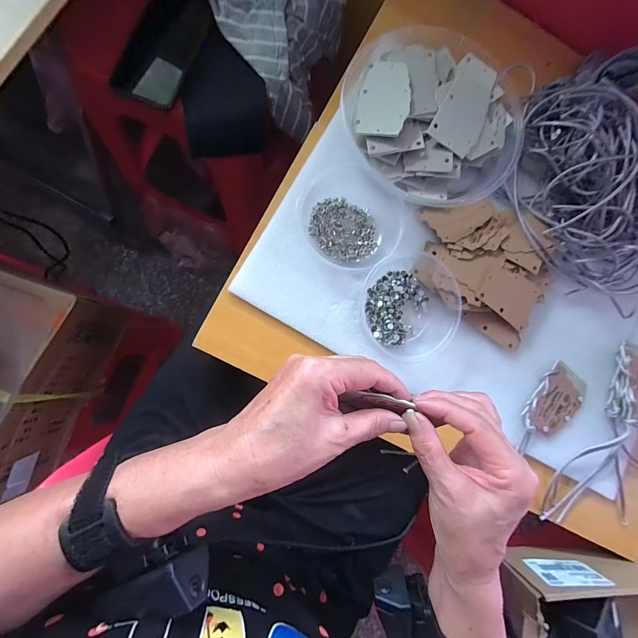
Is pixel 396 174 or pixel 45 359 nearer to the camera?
pixel 396 174

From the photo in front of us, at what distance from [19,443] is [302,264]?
1.479 ft

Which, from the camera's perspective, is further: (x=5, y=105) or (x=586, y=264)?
(x=5, y=105)

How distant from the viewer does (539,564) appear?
0.359 m

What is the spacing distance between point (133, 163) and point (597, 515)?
0.832 meters

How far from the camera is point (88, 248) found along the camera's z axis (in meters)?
0.766

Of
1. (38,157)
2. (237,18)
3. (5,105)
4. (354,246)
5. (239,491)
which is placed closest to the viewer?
(239,491)

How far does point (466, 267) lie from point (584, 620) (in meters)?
0.401

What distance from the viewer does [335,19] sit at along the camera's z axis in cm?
46.3

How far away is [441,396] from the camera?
226mm

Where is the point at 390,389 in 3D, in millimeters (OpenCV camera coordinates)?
(49, 48, 208)

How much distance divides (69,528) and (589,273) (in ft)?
1.803

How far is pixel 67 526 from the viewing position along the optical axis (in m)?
0.177

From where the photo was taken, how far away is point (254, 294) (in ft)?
1.090

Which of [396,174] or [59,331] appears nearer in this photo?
[396,174]

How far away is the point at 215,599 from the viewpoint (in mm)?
225

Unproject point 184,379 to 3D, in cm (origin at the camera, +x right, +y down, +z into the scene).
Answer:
(-15.9, 7.1, 35.9)

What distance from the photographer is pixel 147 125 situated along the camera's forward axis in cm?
41.6

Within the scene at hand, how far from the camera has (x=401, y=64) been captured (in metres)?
0.331

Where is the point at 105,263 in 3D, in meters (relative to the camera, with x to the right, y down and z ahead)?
(-0.538, -0.141, 0.770)

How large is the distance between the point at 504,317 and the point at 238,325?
0.300 m

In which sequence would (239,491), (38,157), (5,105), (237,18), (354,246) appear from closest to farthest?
1. (239,491)
2. (354,246)
3. (237,18)
4. (5,105)
5. (38,157)

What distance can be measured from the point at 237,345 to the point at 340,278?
13.6 centimetres
